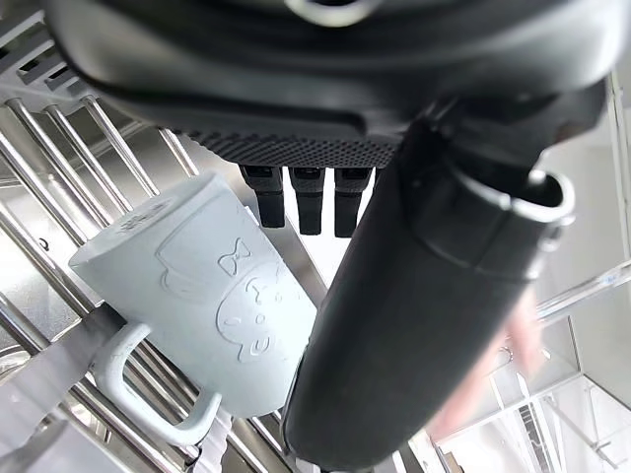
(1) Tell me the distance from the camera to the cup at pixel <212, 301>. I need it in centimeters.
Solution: Roughly 13.4 centimeters
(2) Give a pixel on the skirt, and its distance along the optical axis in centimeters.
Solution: Not visible
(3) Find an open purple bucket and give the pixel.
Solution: No open purple bucket visible
